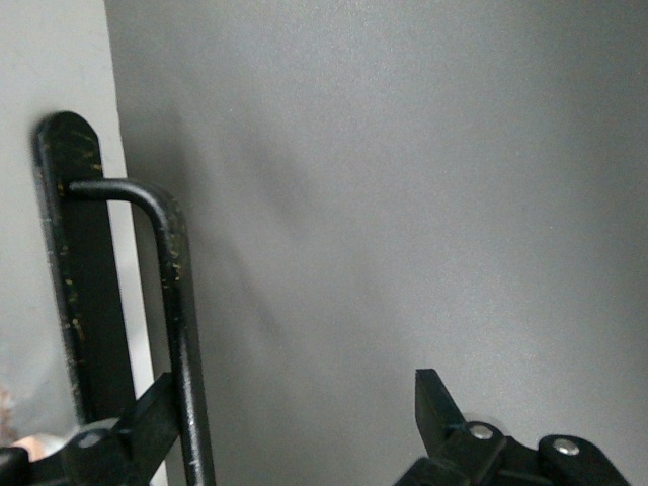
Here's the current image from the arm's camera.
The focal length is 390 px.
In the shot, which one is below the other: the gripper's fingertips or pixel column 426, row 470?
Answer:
pixel column 426, row 470
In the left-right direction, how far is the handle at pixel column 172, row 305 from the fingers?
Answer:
1.6 inches left
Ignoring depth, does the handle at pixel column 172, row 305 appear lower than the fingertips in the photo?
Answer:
no
